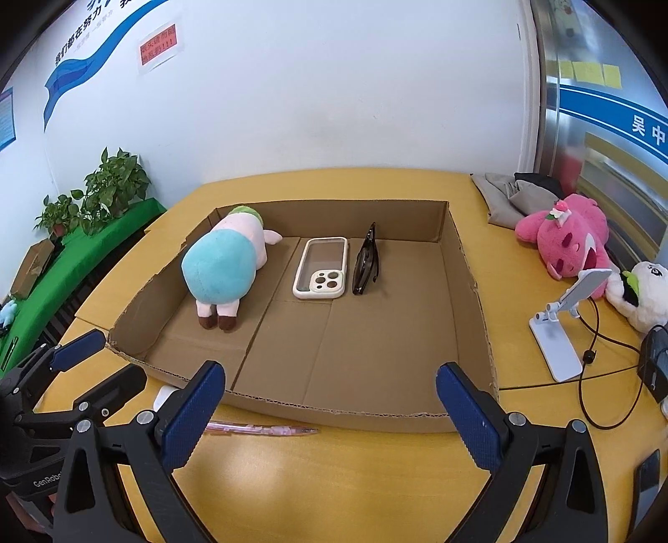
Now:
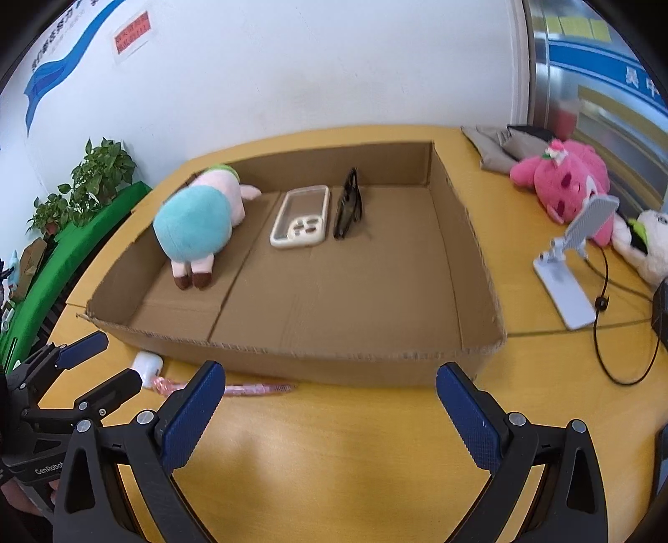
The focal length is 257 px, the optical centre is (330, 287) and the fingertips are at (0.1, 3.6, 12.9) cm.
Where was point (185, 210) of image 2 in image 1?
[216, 257]
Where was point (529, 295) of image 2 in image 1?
[523, 352]
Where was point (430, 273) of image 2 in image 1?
[438, 334]
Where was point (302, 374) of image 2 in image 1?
[324, 420]
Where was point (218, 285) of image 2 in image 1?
[242, 329]
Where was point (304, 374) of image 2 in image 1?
[326, 421]
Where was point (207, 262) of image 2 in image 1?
[233, 306]
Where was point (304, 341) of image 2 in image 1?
[326, 394]
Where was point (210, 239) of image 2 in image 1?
[238, 287]
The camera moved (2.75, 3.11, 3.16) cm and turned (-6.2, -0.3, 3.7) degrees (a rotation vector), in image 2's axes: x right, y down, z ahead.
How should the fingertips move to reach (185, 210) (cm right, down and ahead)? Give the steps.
Match in image 1: (216, 257)
Lens distortion: too large to triangulate
Depth ≈ 25.7 cm
Right of the camera ≈ -17.0 cm
Down from the camera ≈ -9.1 cm
From the fingertips = (right, down, depth) - fingertips = (-17.0, -9.1, 25.7) - (0.1, 3.6, 12.9) = (-17.1, -12.7, 12.8) cm
Between the fingers? no
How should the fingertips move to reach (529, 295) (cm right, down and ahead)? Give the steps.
Match in image 1: (523, 352)
Lens distortion: too large to triangulate
Depth ≈ 22.7 cm
Right of the camera ≈ 22.5 cm
Down from the camera ≈ 0.8 cm
From the fingertips = (right, down, depth) - fingertips = (22.5, 0.8, 22.7) - (0.1, 3.6, 12.9) = (22.4, -2.8, 9.8) cm
Between the fingers? no
